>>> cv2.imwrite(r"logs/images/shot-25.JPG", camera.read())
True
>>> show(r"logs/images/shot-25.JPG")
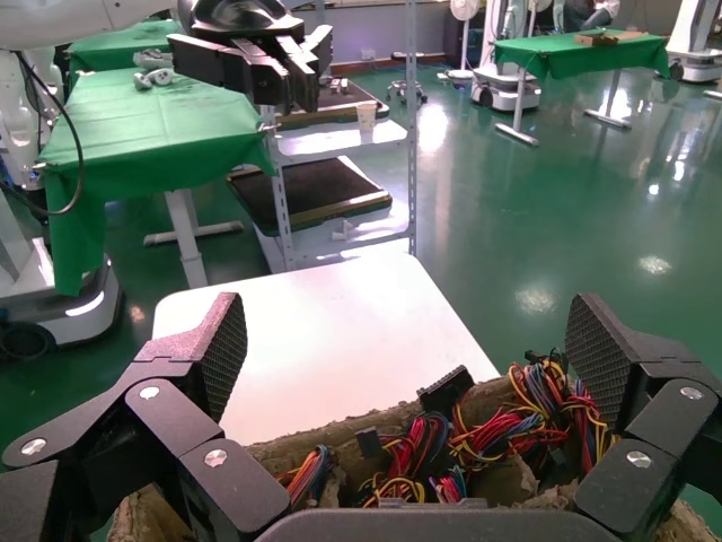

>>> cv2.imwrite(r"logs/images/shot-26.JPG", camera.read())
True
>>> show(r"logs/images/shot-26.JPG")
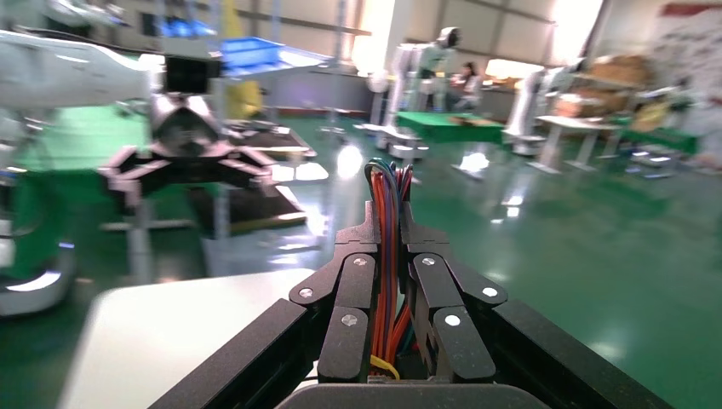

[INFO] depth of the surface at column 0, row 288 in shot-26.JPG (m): 1.50
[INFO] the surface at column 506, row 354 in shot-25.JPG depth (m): 1.78
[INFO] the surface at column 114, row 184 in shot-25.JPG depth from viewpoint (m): 1.44
